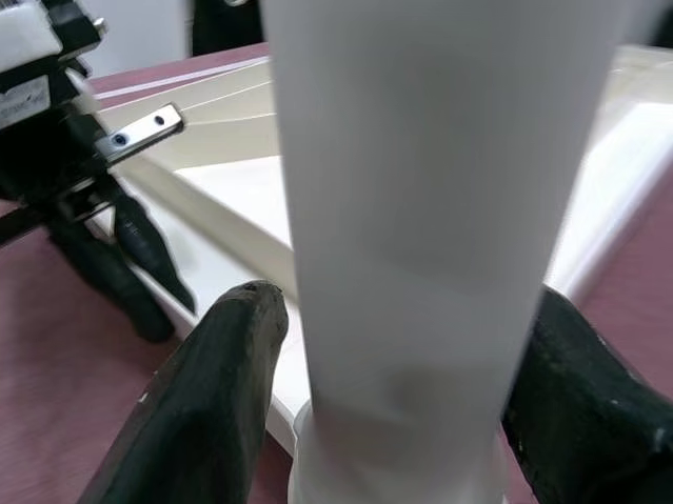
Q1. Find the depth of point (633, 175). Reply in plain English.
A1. Point (633, 175) sits 303mm from the camera.

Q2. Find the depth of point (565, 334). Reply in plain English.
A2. Point (565, 334) sits 64mm from the camera.

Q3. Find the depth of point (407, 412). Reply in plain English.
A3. Point (407, 412) sits 65mm from the camera.

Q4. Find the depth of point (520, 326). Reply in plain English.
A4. Point (520, 326) sits 62mm from the camera.

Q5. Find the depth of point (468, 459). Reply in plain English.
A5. Point (468, 459) sits 70mm from the camera.

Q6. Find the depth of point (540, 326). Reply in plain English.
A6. Point (540, 326) sits 65mm from the camera.

